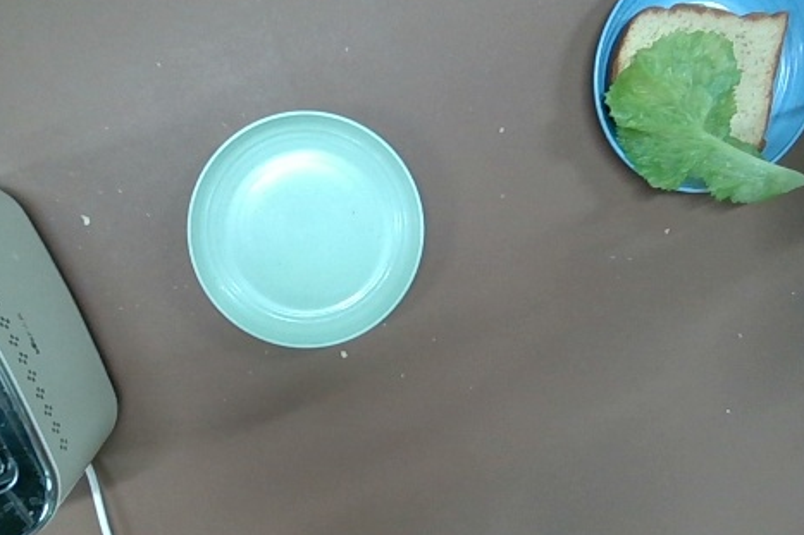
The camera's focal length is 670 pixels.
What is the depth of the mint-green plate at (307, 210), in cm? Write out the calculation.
Physical size ~ 19.8 cm
Edges: (305, 112), (305, 346)
Apparent size = 346 - 112 = 234 px
Distance from the camera = focal length * physical size / apparent size = 670 * 19.8 / 234 = 56.7 cm
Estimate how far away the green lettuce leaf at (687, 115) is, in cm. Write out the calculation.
Physical size ~ 14.8 cm
Edges: (649, 46), (737, 202)
Apparent size = sqrt((737 - 649)**2 + (202 - 46)**2) = 179 px
Distance from the camera = focal length * physical size / apparent size = 670 * 14.8 / 179 = 55.4 cm
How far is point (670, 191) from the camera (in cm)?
59.4
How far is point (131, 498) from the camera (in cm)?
62.8
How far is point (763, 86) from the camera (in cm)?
55.5
